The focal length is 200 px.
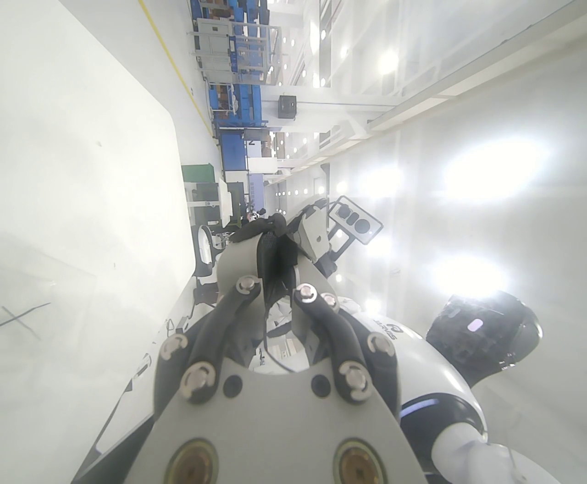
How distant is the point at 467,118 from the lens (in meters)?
3.62

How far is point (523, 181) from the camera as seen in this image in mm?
3001

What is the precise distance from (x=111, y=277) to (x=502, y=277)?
15.680ft

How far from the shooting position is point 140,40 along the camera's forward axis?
1.92 metres

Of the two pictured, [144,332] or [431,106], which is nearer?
[144,332]

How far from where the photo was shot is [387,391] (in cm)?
6.3

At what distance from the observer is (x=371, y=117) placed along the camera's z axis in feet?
16.91

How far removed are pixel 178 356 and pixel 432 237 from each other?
16.661 ft

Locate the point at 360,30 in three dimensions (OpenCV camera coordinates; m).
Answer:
(1.743, -4.669, 4.553)

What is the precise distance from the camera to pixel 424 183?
424.9cm

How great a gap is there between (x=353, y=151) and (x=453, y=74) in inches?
104.45

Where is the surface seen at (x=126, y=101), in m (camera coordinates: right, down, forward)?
(-0.336, -0.301, 0.442)

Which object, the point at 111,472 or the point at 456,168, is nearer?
the point at 111,472

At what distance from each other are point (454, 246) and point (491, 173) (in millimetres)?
1312

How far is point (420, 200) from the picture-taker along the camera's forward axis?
4.33 m

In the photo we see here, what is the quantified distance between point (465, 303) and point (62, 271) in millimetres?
821

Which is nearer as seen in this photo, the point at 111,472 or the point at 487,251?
the point at 111,472

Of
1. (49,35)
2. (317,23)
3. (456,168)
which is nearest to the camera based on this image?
(49,35)

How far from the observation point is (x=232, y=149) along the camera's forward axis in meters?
5.74

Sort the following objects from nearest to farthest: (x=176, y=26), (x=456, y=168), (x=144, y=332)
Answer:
(x=144, y=332), (x=176, y=26), (x=456, y=168)

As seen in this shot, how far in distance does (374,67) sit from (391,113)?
1.12 metres

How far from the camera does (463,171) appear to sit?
3.65 m

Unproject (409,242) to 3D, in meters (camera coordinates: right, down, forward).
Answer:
(2.824, 0.051, 4.551)
